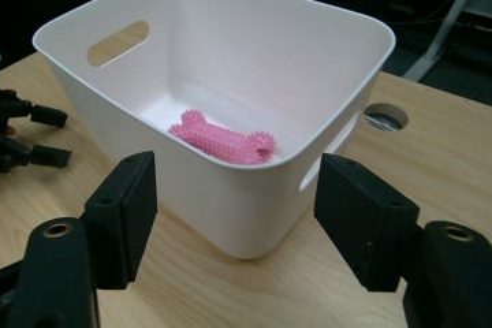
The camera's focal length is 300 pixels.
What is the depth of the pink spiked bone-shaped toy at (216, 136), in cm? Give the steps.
Real span ≈ 11.2 cm
Opposite edges: (176, 124), (272, 155)
Apparent span = sqrt((272 - 176)^2 + (155 - 124)^2) = 101 px
Distance from the camera = focal length * real span / apparent span = 300 * 11.2 / 101 = 33.3 cm
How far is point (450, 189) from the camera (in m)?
0.295
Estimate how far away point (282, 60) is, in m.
0.305
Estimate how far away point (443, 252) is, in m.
0.061
